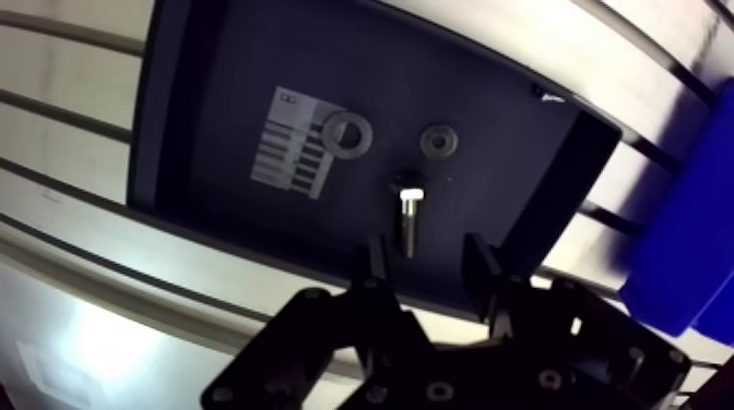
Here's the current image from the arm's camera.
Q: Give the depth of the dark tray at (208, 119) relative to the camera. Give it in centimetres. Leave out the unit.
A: 19.0
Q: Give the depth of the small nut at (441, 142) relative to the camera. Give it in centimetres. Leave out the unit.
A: 19.5
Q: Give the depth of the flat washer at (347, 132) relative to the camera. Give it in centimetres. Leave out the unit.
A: 19.2
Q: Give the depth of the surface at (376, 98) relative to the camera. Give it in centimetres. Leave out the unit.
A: 18.4
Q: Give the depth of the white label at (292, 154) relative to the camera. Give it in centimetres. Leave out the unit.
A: 19.9
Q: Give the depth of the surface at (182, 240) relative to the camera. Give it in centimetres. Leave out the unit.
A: 23.7
